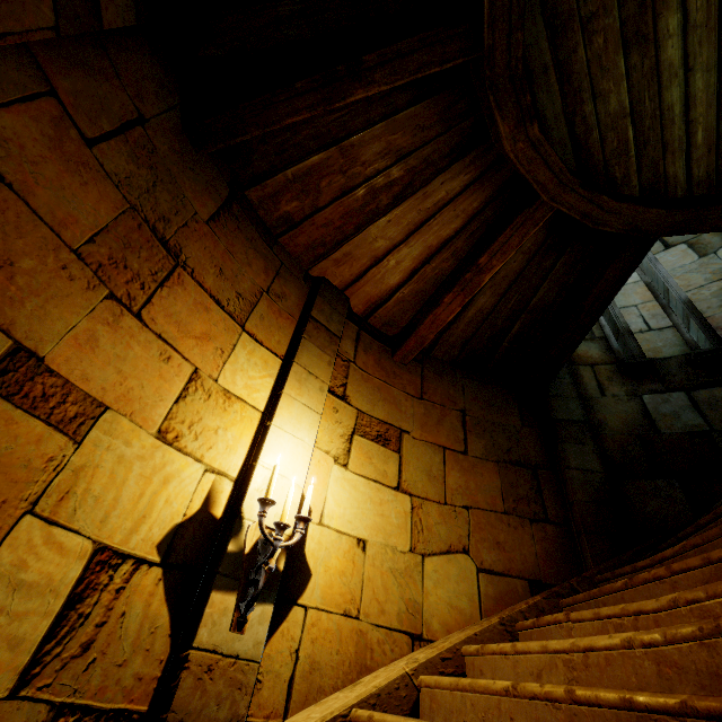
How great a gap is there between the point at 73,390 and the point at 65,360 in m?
0.18

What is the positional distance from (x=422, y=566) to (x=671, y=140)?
4.20 metres

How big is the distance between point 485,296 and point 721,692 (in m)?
3.74

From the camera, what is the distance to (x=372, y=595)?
3.05m

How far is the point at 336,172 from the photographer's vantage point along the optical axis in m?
3.65

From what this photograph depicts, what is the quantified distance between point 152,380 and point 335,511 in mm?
1879

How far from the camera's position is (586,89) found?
2.74 meters

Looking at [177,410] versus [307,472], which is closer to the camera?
[177,410]

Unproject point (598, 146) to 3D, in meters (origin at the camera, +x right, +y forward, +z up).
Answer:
(1.96, 2.98, 1.78)

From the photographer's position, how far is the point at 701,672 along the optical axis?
1.43 metres

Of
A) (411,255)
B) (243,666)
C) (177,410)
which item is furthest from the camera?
(411,255)

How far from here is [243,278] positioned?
3582mm

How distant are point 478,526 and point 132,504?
3.25m

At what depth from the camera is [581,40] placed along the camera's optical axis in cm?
255

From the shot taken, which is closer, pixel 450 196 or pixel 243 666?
pixel 243 666

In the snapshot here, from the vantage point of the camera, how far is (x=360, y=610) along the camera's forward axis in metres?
2.93

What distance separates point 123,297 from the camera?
243 centimetres

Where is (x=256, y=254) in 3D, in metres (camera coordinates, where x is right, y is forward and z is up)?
(-1.12, 3.87, 1.14)

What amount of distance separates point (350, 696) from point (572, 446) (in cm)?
369

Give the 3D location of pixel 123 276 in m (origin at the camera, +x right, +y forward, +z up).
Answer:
(-1.61, 2.46, 0.57)

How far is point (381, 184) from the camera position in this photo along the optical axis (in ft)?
12.1

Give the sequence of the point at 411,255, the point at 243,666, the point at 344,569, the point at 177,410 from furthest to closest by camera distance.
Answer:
the point at 411,255, the point at 344,569, the point at 177,410, the point at 243,666

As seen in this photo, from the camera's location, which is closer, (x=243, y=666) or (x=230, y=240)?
(x=243, y=666)
